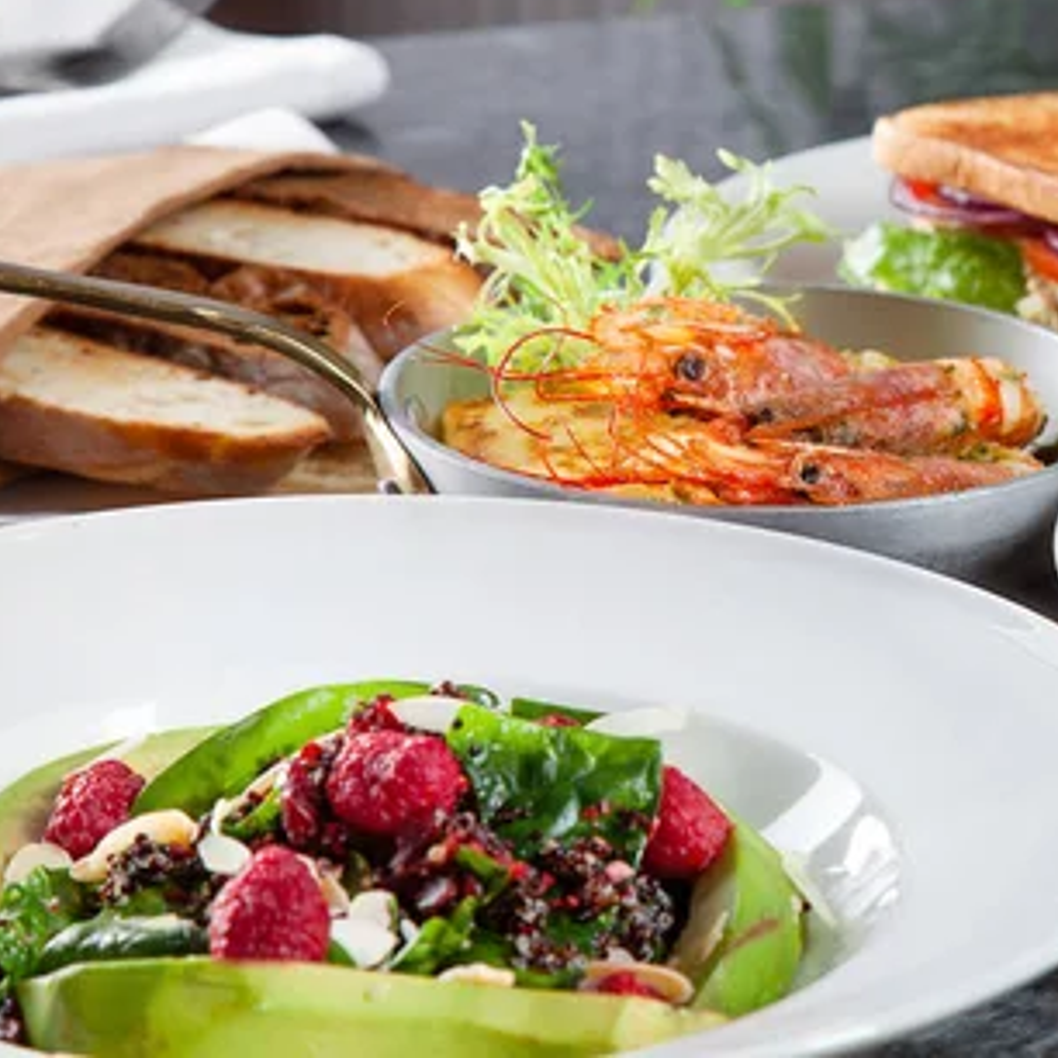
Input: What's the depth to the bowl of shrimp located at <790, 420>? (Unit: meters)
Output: Its depth is about 0.863 meters.
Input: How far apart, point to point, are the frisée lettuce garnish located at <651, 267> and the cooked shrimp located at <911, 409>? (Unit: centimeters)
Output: I'd say 14.6 centimeters.
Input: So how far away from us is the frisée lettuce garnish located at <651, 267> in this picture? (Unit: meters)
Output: The depth is 0.992 meters.
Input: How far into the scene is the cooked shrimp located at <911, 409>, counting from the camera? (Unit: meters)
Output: It's roughly 0.866 meters from the lens.
